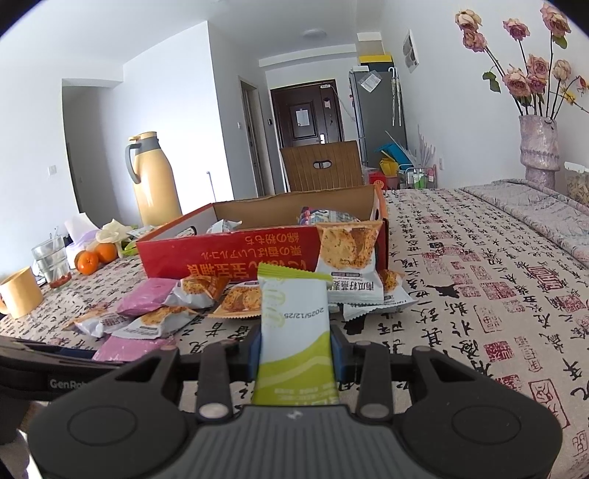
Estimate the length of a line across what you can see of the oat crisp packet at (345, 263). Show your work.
Real size ~ 5.2 cm
Edges: (317, 264), (375, 262)
Size in pixels = sqrt((375 - 317)**2 + (264 - 262)**2) = 58 px
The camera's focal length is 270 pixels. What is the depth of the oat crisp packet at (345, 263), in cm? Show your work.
Distance from the camera = focal length * real size / size in pixels = 270 * 5.2 / 58 = 24.2 cm
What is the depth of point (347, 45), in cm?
342.5
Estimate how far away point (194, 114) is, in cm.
259.4
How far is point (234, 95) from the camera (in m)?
2.947
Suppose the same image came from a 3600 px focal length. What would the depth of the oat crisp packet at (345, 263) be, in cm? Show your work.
Distance from the camera = focal length * real size / size in pixels = 3600 * 5.2 / 58 = 322.8 cm
